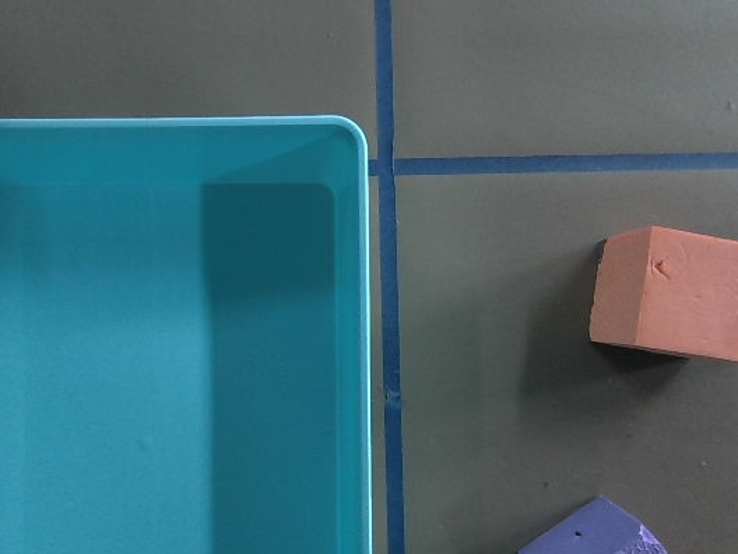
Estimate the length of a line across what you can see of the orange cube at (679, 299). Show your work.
Actual size ≈ 6.2 cm
Endpoints: (671, 354), (691, 233)
Size in pixels = sqrt((691 - 671)^2 + (354 - 233)^2) = 123 px
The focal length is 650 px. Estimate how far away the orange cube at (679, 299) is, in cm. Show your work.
Depth = focal length * actual size / size in pixels = 650 * 6.2 / 123 = 32.8 cm
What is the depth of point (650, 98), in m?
0.385
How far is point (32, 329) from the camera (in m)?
0.371
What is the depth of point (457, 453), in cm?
37.7
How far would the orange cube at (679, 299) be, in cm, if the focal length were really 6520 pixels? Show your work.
Depth = focal length * actual size / size in pixels = 6520 * 6.2 / 123 = 328.7 cm
